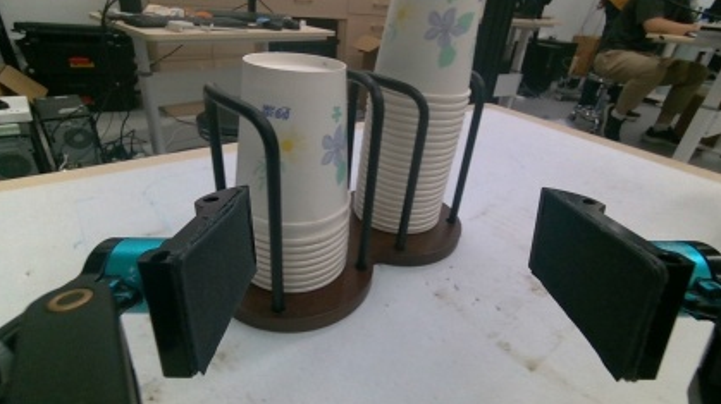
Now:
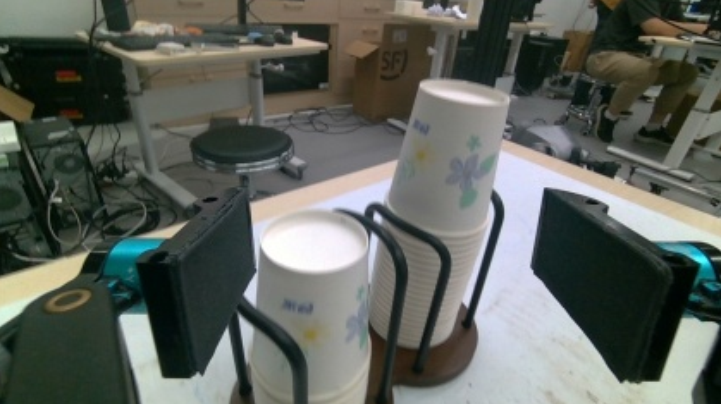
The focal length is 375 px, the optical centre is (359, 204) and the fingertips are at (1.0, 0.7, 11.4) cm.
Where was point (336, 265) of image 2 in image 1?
[312, 72]
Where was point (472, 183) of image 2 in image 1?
[450, 39]
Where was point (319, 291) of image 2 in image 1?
[295, 96]
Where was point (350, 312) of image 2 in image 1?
[325, 130]
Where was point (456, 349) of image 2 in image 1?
[439, 237]
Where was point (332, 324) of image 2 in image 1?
[308, 136]
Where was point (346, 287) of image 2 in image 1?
[322, 98]
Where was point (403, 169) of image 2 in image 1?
[386, 34]
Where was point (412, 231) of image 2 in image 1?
[391, 83]
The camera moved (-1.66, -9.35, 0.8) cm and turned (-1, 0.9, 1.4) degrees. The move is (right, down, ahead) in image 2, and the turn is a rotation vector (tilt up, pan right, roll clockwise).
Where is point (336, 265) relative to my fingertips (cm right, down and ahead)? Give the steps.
Match in image 1: (312, 72)
Lens distortion: small
Without the rotation = (312, 72) rotated by (1, -0.9, -1.4) degrees = (302, 66)
Shift in y = 66 - 265 = -199 px
Pixels from centre = 66 - 204 = -138 px
Depth = (focal length * move down - pixels from centre * move ahead) / shift = (375 * (-9.35) - (-138) * 0.8) / (-199) = (-3506.25 - (-110.4)) / (-199) = -3395.85 / (-199) = 17.1 cm
Right of the camera = (x - centre x) * depth / focal length = (336 - 359) * 17.1 / 375 = -1.0 cm
Down from the camera = (y - centre y) * depth / focal length = (265 - 204) * 17.1 / 375 = 2.8 cm
From the fingertips = (right, down, depth) - fingertips = (-1.0, 2.8, 17.1) - (1.0, 0.7, 11.4) = (-2.0, 2.1, 5.7) cm
Between the fingers? no
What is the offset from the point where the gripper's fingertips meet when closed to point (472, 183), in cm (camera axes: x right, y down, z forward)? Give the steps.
Match in image 1: (450, 39)
Lens distortion: small
Without the rotation = (450, 39) rotated by (1, -0.9, -1.4) degrees = (440, 30)
Shift in y = 30 - 183 = -153 px
Pixels from centre = 30 - 204 = -174 px
Depth = (focal length * move down - pixels from centre * move ahead) / shift = (375 * (-9.35) - (-174) * 0.8) / (-153) = (-3506.25 - (-139.2)) / (-153) = -3367.05 / (-153) = 22.0 cm
Right of the camera = (x - centre x) * depth / focal length = (472 - 359) * 22.0 / 375 = 6.6 cm
Down from the camera = (y - centre y) * depth / focal length = (183 - 204) * 22.0 / 375 = -1.2 cm
From the fingertips = (right, down, depth) - fingertips = (6.6, -1.2, 22.0) - (1.0, 0.7, 11.4) = (5.6, -1.9, 10.6) cm
Between the fingers? no
